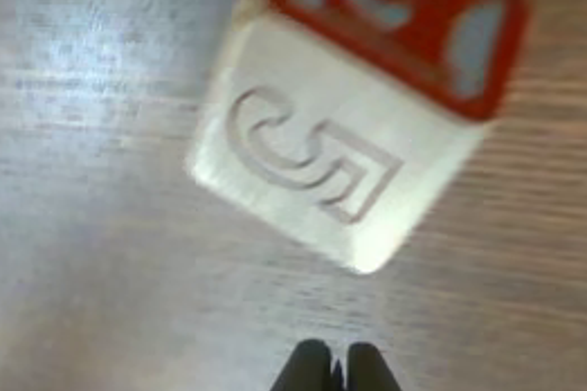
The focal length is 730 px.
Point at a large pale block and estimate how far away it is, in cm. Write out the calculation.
Position in the image: (376, 30)
Edge pixels: (234, 15), (471, 153)
Size in pixels = √((471 − 234)² + (153 − 15)²) = 274 px
Physical size ≈ 2.9 cm
Depth = focal length × physical size ÷ size in pixels = 730 × 2.9 ÷ 274 = 7.7 cm
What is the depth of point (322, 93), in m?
0.078
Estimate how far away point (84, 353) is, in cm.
20.5
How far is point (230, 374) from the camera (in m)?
0.181
